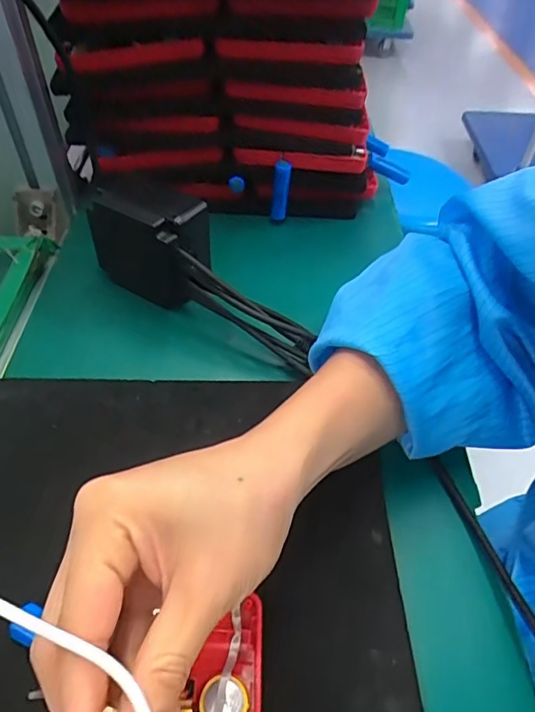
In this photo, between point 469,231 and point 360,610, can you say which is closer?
point 360,610

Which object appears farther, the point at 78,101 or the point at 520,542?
the point at 78,101

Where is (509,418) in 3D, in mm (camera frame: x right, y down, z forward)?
(142, 37, 301)

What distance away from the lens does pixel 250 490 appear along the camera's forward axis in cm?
18.6

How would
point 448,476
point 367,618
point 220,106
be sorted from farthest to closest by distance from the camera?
point 220,106 > point 448,476 > point 367,618

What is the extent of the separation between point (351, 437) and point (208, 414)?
114 millimetres

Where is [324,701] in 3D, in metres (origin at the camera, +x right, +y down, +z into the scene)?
(0.025, 0.151, 0.225)

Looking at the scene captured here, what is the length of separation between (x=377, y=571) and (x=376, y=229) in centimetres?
33.9

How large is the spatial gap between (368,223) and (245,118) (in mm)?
153

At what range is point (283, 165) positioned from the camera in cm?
44.6

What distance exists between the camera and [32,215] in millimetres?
449

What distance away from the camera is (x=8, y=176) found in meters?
0.433

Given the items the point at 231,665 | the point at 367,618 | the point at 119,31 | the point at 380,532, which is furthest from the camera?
the point at 119,31

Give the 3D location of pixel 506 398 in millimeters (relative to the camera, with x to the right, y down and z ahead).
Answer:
(138, 25, 296)

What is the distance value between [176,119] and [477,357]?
1.005 feet

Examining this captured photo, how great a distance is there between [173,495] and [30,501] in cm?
15.0

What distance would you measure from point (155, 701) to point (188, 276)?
0.272 meters

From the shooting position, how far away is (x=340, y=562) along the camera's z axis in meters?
0.265

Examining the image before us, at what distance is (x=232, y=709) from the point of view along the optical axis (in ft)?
0.699

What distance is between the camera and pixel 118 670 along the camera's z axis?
14.9cm

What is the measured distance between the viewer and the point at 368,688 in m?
0.230

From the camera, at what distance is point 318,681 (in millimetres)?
230
